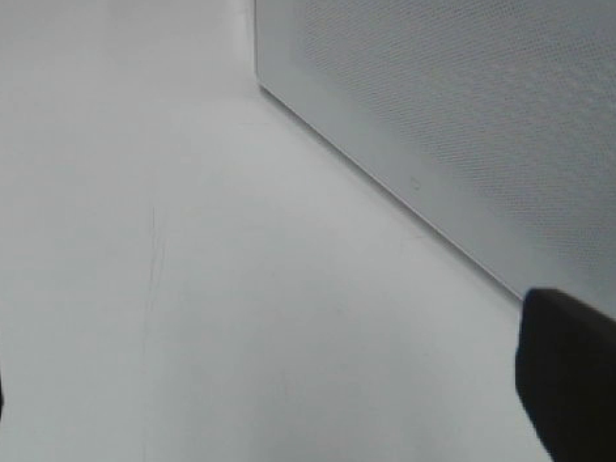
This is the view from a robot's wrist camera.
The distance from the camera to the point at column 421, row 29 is 14.1 inches.
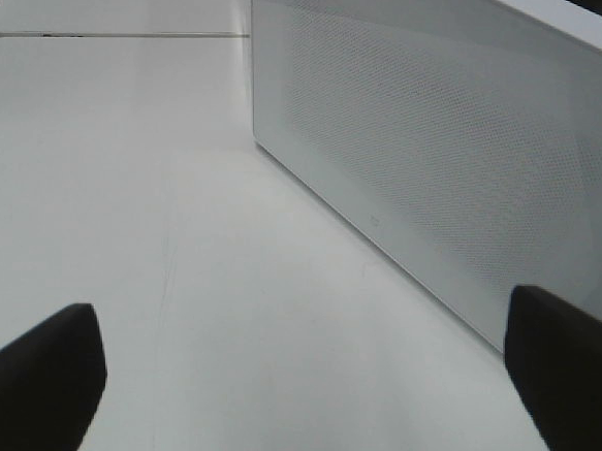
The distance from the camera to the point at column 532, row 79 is 10.7 inches.
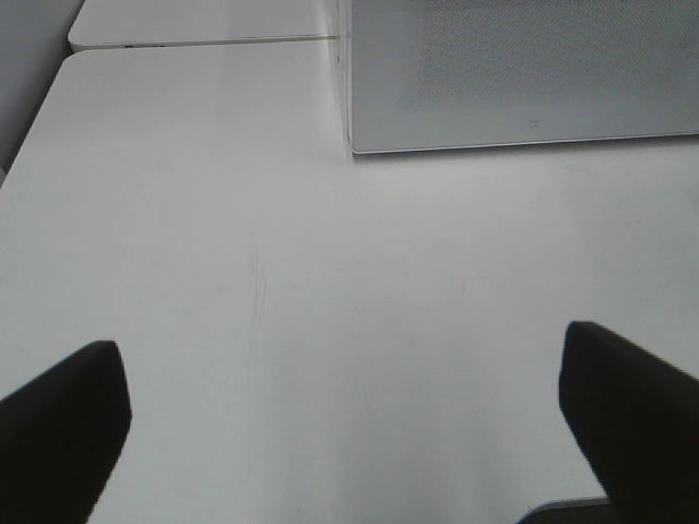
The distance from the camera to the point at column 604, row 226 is 18.8 inches.
